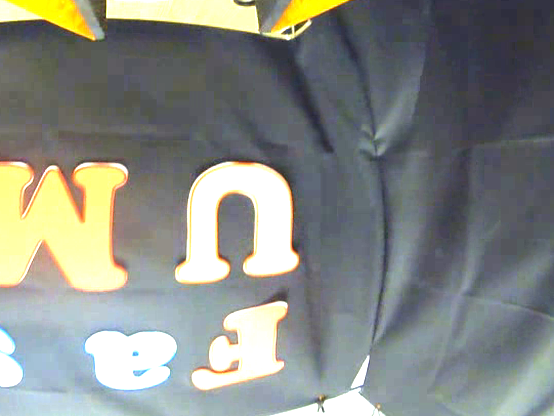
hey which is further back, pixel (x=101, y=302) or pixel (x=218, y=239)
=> Pixel (x=218, y=239) is further away.
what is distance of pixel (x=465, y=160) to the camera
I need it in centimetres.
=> Roughly 66.8 cm.
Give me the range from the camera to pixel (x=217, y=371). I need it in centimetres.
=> It's 73.0 cm away.
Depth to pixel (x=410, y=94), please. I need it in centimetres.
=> That's 76.2 cm.
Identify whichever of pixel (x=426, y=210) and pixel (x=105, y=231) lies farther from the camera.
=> Pixel (x=426, y=210).
